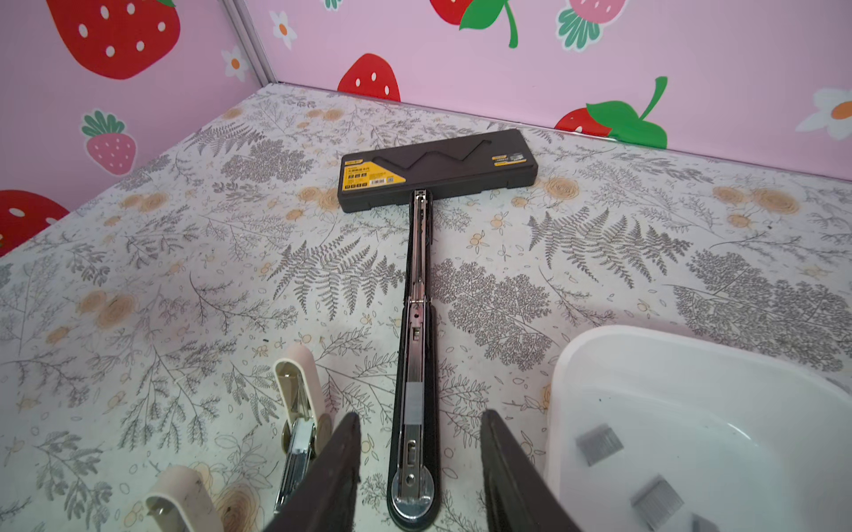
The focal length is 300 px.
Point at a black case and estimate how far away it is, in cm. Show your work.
Position in the image: (475, 163)
Edge pixels: (338, 184), (532, 155)
Size in pixels = √((532 - 338)² + (184 - 155)²) = 196 px
True size ≈ 24.5 cm
Depth = focal length · true size / size in pixels = 300 · 24.5 / 196 = 37.5 cm
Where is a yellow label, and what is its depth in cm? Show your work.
Position in the image: (362, 176)
Edge pixels: (344, 176), (398, 175)
Size in pixels = √((398 - 344)² + (176 - 175)²) = 54 px
True size ≈ 7.0 cm
Depth = focal length · true size / size in pixels = 300 · 7.0 / 54 = 38.9 cm
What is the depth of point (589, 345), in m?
0.190
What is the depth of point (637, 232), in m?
0.318
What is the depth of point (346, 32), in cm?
54.2
